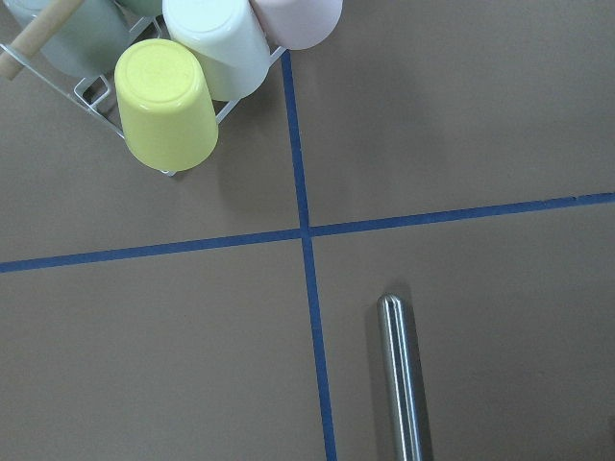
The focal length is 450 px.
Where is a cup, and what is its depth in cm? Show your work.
Location: (167, 115)
Opposite edges: (148, 40), (181, 170)
Apparent size = sqrt((181 - 148)^2 + (170 - 40)^2) = 134 px
Real size: about 9.7 cm
Depth = focal length * real size / apparent size = 450 * 9.7 / 134 = 32.6 cm
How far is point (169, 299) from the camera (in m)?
0.437
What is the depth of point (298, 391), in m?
0.426
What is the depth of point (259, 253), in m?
0.439
